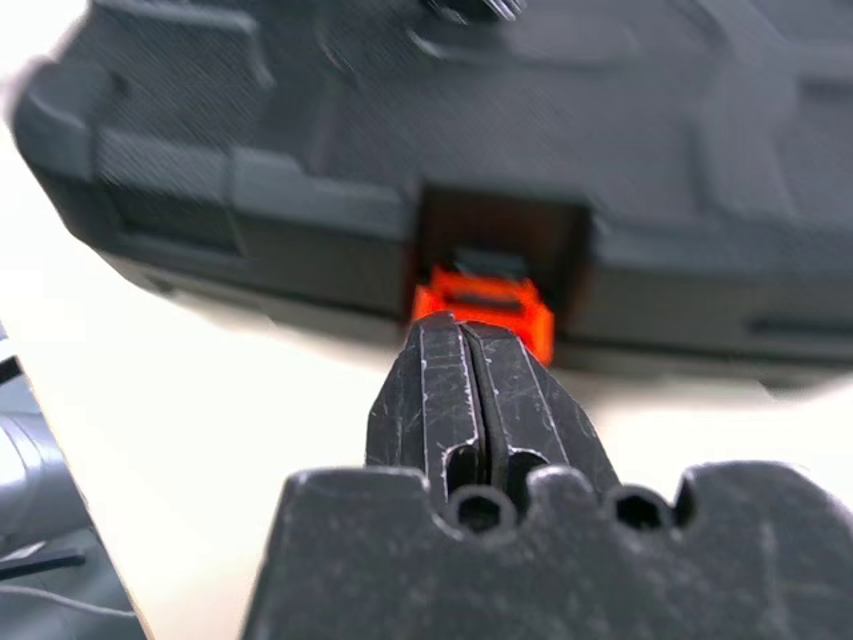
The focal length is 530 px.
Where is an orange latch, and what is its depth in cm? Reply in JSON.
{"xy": [481, 310], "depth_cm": 12.0}
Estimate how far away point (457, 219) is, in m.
0.114
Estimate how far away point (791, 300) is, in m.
0.109
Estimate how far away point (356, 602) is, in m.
0.040
